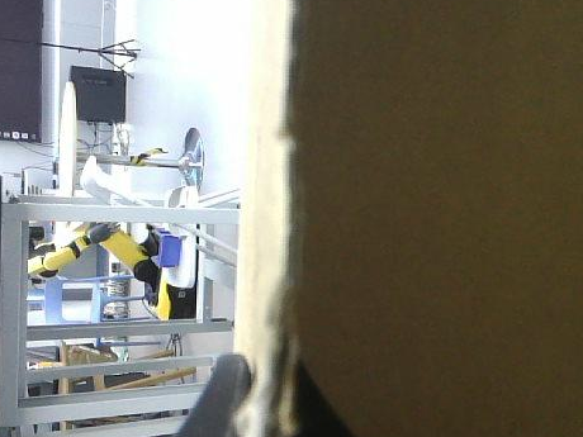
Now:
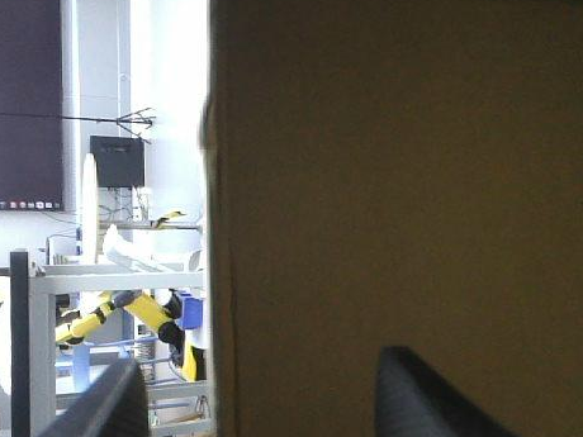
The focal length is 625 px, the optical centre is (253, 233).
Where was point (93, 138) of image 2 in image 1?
[73, 68]
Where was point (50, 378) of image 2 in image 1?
[21, 309]
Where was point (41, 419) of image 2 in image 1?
[10, 351]
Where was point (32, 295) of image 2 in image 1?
[4, 222]
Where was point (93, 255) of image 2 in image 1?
[69, 189]
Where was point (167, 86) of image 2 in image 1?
[154, 18]
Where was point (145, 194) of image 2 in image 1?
[125, 130]
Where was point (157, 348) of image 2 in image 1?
[132, 287]
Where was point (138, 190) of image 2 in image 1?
[119, 126]
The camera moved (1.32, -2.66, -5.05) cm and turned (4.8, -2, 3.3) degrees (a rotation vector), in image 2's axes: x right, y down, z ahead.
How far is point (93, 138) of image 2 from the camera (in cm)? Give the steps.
In image 1: (73, 68)
Lens distortion: small
With the camera's turn undone = (73, 68) rotated by (-4.8, 2, -3.3) degrees = (92, 134)
Shift in y = 134 - 138 = -4 px, too small to triangulate
Depth by eye ≈ 551.2 cm
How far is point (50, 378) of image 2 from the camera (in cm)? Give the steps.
In image 1: (21, 309)
Lens distortion: small
With the camera's turn undone = (21, 309) rotated by (-4.8, 2, -3.3) degrees = (49, 374)
Shift in y = 374 - 378 = -4 px, too small to triangulate
Depth by eye ≈ 178.5 cm
